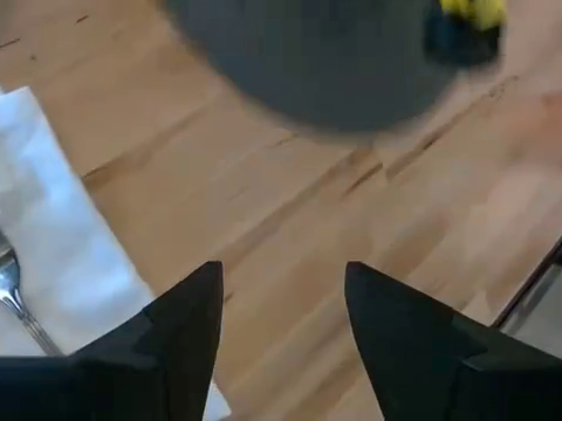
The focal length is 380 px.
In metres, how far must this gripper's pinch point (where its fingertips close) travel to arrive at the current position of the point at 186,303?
0.041

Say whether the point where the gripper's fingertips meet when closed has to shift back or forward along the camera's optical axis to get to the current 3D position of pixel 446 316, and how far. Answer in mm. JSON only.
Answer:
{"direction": "back", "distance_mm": 36}

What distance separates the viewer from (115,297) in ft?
0.738

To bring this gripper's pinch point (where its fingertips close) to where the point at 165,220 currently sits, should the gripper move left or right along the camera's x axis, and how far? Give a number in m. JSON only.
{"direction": "left", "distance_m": 0.075}

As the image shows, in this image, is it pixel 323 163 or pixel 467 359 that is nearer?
pixel 467 359

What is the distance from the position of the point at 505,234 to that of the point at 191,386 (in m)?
0.477

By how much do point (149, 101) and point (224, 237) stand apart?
0.103 m

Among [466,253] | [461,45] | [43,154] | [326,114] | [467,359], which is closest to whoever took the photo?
[467,359]

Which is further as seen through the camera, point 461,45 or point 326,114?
point 326,114

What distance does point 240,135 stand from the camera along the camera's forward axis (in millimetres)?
265

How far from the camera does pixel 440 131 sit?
38.1 centimetres

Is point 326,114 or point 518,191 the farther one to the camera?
point 518,191

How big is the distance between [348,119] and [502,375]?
0.283 meters

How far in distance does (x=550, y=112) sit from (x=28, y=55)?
1.835 feet

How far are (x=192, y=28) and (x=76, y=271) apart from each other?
0.168 metres

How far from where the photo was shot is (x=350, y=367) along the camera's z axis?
341 millimetres

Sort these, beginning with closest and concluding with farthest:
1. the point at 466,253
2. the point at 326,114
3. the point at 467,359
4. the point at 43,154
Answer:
the point at 467,359 < the point at 43,154 < the point at 326,114 < the point at 466,253

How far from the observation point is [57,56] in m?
0.201

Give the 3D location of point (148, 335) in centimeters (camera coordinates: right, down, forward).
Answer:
(-2.2, 2.1, 6.1)

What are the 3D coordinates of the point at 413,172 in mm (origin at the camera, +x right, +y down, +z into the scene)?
(122, -35, 364)

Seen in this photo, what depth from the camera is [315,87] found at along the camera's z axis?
295 mm

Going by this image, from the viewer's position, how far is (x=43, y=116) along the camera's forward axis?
19.5cm

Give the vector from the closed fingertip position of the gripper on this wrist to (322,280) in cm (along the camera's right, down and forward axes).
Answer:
(3.3, 3.7, 20.4)

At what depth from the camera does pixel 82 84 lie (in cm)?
20.9

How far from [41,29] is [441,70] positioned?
337 millimetres

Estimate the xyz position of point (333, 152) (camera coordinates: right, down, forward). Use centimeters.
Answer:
(4.1, -4.7, 31.0)

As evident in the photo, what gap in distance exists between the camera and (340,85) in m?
0.309
